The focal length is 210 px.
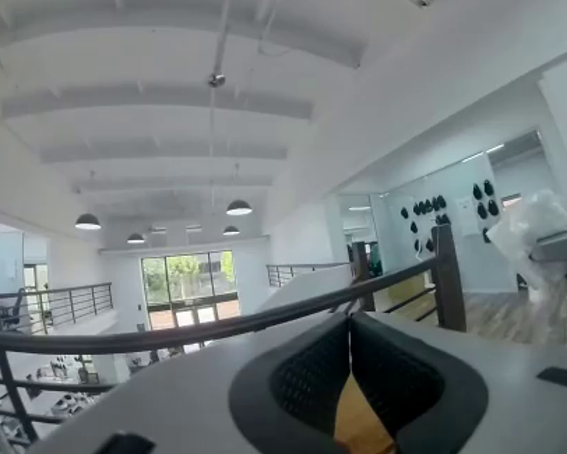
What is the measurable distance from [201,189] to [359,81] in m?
4.697

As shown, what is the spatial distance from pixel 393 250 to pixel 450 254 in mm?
2906

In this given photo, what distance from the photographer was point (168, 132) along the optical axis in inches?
146.18

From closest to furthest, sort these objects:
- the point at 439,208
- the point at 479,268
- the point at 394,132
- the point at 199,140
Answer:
the point at 394,132 → the point at 479,268 → the point at 439,208 → the point at 199,140

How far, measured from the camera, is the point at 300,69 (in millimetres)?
2509

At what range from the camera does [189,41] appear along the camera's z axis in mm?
1941

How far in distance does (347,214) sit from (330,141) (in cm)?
195.0

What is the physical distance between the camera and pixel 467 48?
0.915 meters

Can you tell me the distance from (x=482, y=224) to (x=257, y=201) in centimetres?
633.0

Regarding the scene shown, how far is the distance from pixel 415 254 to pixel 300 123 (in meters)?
3.546

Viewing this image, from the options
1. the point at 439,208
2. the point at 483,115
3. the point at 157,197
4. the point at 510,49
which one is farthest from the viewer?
the point at 157,197

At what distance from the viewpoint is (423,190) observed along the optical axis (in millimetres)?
3335

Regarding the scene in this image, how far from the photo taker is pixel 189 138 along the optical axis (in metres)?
4.048

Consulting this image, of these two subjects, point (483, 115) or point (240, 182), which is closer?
point (483, 115)

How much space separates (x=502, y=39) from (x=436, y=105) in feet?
2.590

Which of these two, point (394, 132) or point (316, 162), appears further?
point (316, 162)

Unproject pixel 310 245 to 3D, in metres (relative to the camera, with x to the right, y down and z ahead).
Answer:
(0.569, 0.394, 4.508)

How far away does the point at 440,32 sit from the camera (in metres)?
1.084

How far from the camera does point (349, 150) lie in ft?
8.574

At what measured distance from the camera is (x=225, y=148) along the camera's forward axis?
446.4 centimetres

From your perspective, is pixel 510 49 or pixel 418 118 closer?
pixel 510 49

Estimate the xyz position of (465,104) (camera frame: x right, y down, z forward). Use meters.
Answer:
(1.375, -0.985, 1.080)

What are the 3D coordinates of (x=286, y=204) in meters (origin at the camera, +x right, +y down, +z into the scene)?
(0.075, -0.544, 5.196)
